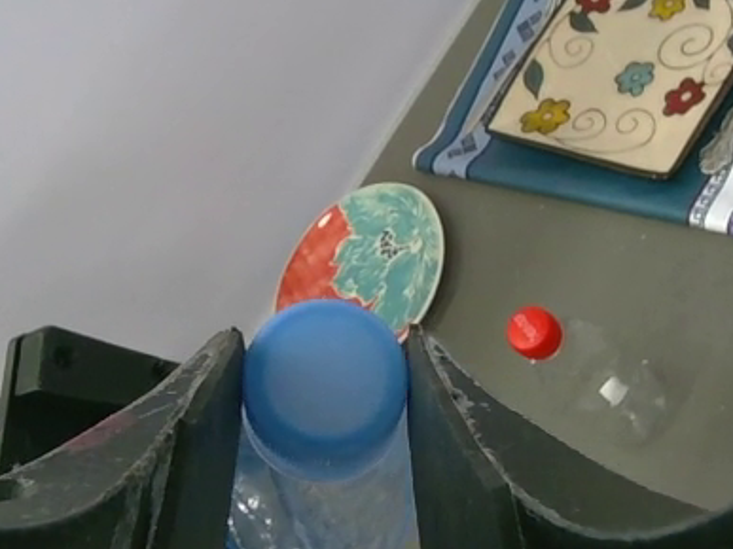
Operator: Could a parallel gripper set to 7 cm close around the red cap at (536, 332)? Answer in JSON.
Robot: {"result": true}
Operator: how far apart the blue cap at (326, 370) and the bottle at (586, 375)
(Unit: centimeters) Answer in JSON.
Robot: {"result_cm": 36.1}
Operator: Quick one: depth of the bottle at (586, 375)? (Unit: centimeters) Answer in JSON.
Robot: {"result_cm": 45.7}
